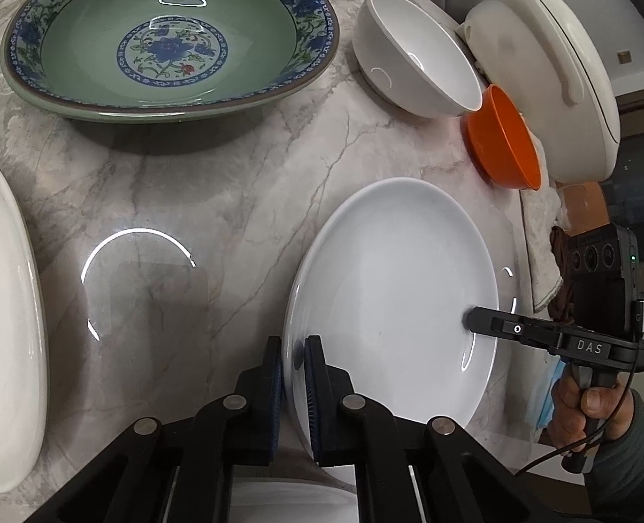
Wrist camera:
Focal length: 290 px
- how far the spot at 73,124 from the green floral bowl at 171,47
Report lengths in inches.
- Approximately 2.4 in
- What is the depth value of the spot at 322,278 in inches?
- Approximately 4.6 in
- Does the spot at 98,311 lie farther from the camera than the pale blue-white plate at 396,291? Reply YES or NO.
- NO
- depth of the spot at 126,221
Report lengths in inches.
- Approximately 3.3 in
